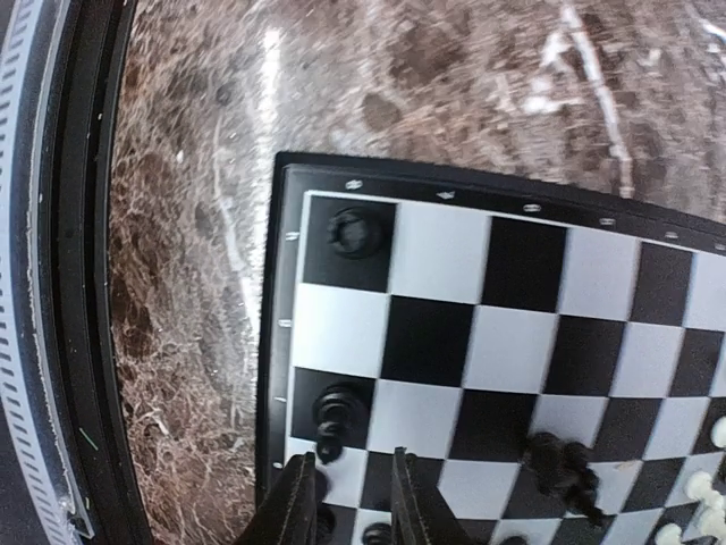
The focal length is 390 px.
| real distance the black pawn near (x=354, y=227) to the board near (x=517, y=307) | 6.4cm |
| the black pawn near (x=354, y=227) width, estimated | 1.8cm |
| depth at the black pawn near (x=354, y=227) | 12.6cm |
